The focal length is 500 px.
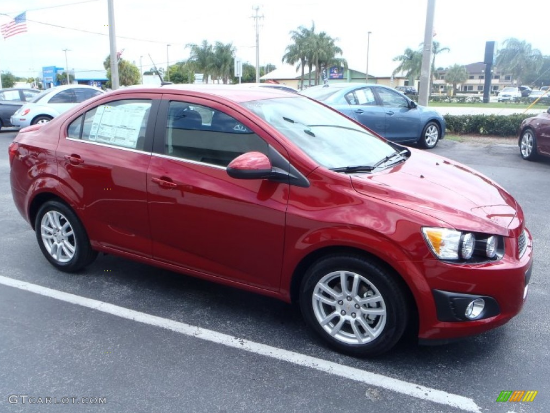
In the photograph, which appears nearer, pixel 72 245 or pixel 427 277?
pixel 427 277

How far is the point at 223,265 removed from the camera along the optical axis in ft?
11.7

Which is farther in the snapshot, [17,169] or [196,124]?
[17,169]

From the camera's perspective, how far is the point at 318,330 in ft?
10.8

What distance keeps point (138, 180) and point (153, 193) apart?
177 mm

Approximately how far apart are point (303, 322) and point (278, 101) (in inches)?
67.1

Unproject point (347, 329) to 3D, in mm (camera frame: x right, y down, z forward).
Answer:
(469, 794, 3244)

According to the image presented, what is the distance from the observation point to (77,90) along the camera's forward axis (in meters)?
15.0

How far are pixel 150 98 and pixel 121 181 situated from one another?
683 millimetres

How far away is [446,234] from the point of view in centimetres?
284

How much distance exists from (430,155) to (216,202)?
6.80 ft

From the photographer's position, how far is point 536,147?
33.1 feet

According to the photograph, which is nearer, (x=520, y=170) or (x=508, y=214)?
(x=508, y=214)

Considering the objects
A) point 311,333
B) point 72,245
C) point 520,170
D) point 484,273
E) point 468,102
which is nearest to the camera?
point 484,273

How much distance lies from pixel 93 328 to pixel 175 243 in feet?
2.71

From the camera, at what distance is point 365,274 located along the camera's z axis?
3008mm

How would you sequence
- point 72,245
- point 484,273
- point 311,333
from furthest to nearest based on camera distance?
1. point 72,245
2. point 311,333
3. point 484,273

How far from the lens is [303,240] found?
10.3 ft

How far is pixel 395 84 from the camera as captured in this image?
244 feet

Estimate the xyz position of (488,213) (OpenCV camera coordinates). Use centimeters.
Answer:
(132, 5, 312)

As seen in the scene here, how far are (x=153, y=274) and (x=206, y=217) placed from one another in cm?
139

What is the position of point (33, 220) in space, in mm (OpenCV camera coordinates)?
(-2235, 128, 4656)

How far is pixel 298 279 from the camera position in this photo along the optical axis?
3.36m
